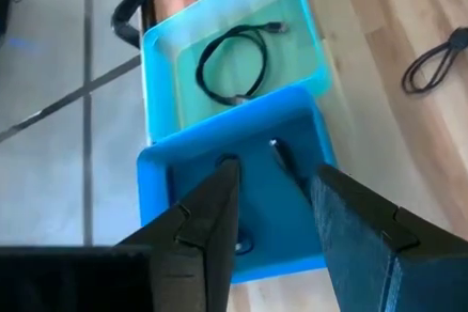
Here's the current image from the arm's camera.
Along the approach vector, what's the offset from the TCP to the blue bin at pixel x=281, y=115?
0.313 m
how far sideways is the blue bin at pixel x=281, y=115 from the tool tip
right by 0.029 m
